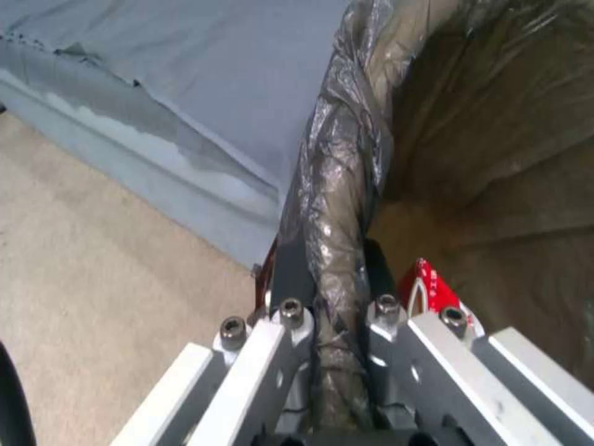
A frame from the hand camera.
closer to camera (the point at (336, 80) vs the point at (46, 339)): The point at (336, 80)
more distant of the point at (237, 237) / the point at (147, 197): The point at (147, 197)
the point at (31, 144) camera distance: 109.9 centimetres
est. distance the point at (336, 80) to the point at (46, 339): 75.5 centimetres
